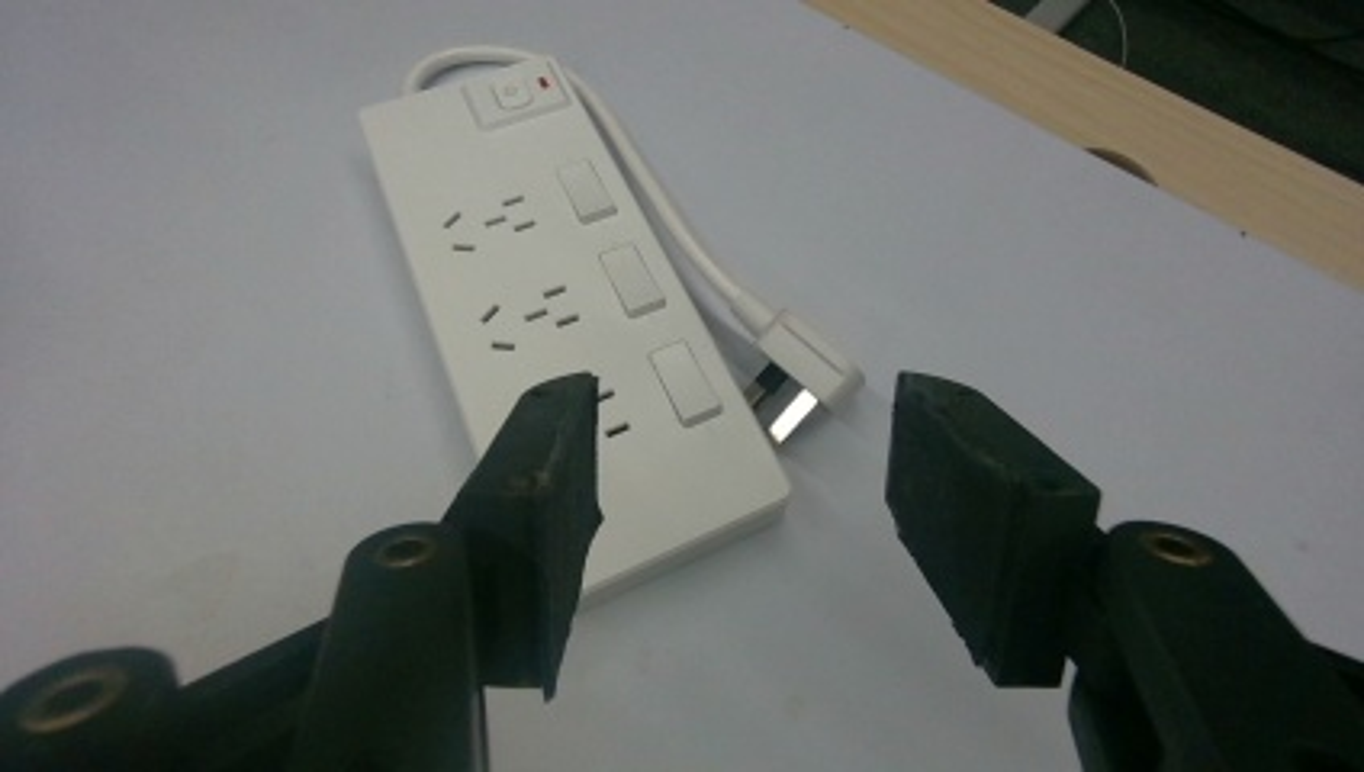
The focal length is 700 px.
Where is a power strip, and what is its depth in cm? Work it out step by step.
Pixel: (551, 291)
Edges: (452, 379), (666, 261)
Apparent size = sqrt((666 - 452)^2 + (379 - 261)^2) = 244 px
Physical size ≈ 8.5 cm
Distance from the camera = focal length * physical size / apparent size = 700 * 8.5 / 244 = 24.4 cm
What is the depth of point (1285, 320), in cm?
28.1
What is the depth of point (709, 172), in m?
0.306
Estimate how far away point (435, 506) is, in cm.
23.7
